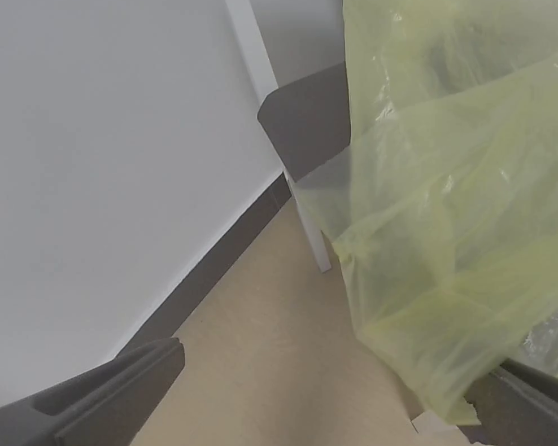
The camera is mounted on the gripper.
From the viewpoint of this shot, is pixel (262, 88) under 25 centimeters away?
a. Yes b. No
b. No
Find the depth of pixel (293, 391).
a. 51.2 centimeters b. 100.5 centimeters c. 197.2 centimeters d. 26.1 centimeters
a. 51.2 centimeters
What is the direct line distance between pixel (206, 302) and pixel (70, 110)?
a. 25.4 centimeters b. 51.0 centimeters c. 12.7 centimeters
b. 51.0 centimeters
